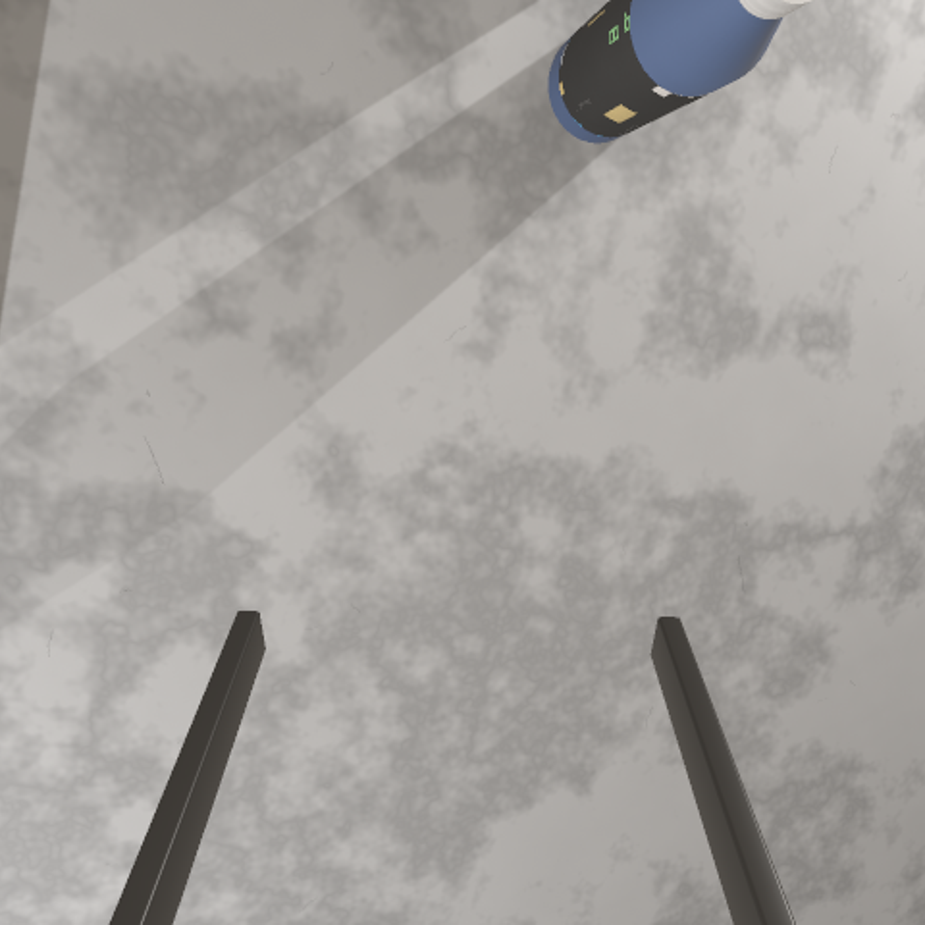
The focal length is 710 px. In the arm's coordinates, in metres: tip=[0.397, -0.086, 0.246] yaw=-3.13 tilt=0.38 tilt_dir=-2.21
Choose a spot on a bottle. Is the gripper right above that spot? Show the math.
Bottle: at (656, 60)
Going straight down, the gripper lands at: (352, 426)
Gap right in the picture: about 0.108 m
Gap up in the picture: about 0.154 m
Picture right, in the arm's axes = (cos(yaw), sin(yaw)) = (cos(-3.13), sin(-3.13)) = (-1.000, -0.012)
Picture up, in the arm's axes = (-sin(yaw), cos(yaw)) = (0.012, -1.000)
Move = gap right * picture right + gap up * picture up = 0.108 * (-1.000, -0.012) + 0.154 * (0.012, -1.000) = (-0.106, -0.155) m
Goal = tip + move = (0.397, -0.086) + (-0.106, -0.155) = (0.291, -0.241) m
Length of the move = sqrt((-0.106)^2 + (-0.155)^2) = 0.188 m
Lined up (within 0.02 m)? 0.188 >= 0.02, so no
